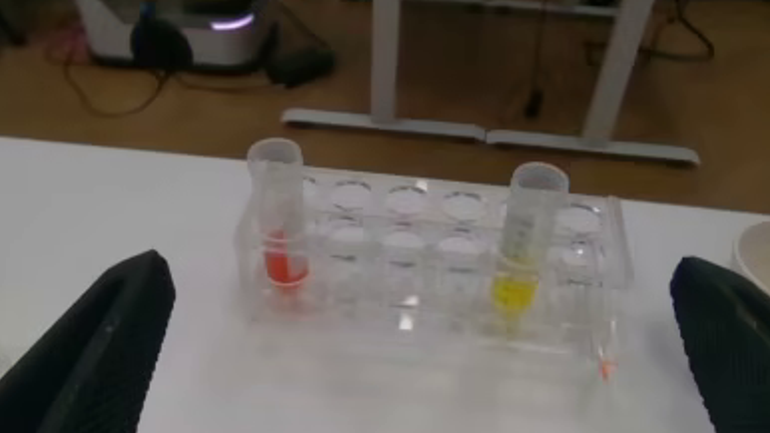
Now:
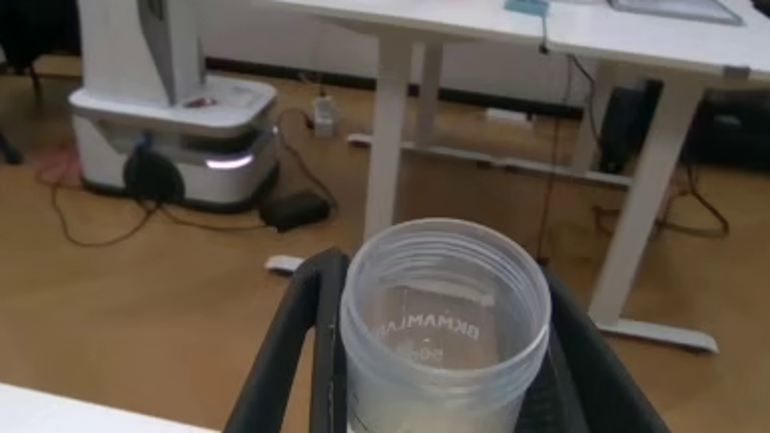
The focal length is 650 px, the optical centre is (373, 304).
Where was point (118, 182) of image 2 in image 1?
[127, 53]
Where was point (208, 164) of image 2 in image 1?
[212, 26]
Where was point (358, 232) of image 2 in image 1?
[364, 83]
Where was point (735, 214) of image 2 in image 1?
[720, 37]
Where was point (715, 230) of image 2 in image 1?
[700, 54]
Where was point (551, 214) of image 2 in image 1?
[543, 51]
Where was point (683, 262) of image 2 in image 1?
[668, 86]
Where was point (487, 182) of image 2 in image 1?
[480, 25]
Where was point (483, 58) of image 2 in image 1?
out of view
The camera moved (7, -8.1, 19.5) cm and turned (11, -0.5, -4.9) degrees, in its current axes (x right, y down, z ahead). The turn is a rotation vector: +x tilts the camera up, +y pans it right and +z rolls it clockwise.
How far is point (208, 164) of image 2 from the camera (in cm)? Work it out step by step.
Match in image 1: (212, 26)
Lens distortion: small
Without the rotation = (212, 26) rotated by (-11, 0.5, 4.9) degrees = (245, 153)
Disparity in x = 245 - 208 = 37 px
Pixels from centre = 245 - 373 = -128 px
Depth = (focal length × move right - pixels from centre × move ahead) / disparity = (650 × 7 - (-128) × 19.5) / 37 = (4550 - (-2496)) / 37 = 7046 / 37 = 190.4 cm
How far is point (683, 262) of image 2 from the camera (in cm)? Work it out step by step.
Match in image 1: (668, 86)
Lens distortion: small
Without the rotation = (668, 86) rotated by (-11, 0.5, 4.9) degrees = (675, 242)
Disparity in y = 242 - 262 = -20 px
Pixels from centre = 242 - 304 = -62 px
Depth = (focal length × move down - pixels from centre × move ahead) / disparity = (650 × (-8.1) - (-62) × 19.5) / (-20) = (-5265 - (-1209)) / (-20) = -4056 / (-20) = 202.8 cm
